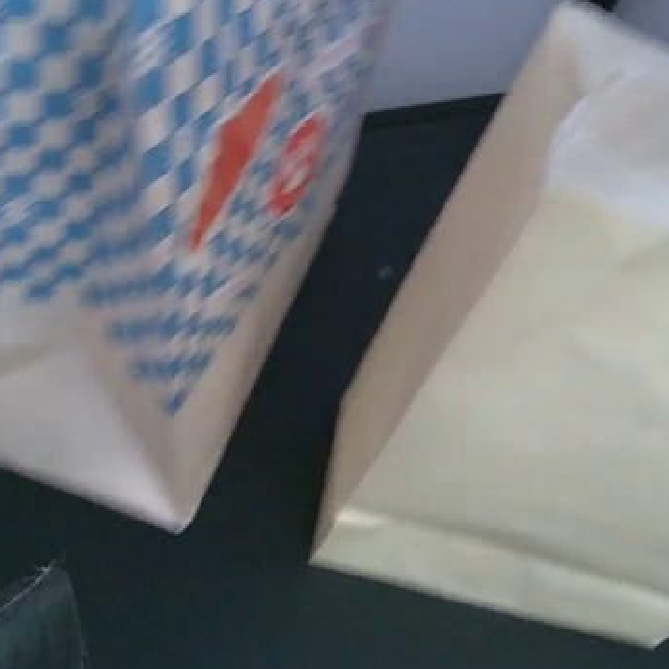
Please estimate the fingertips' distance from the white bag located at x=612, y=417. In cm, please. Leave out the unit.
19.1
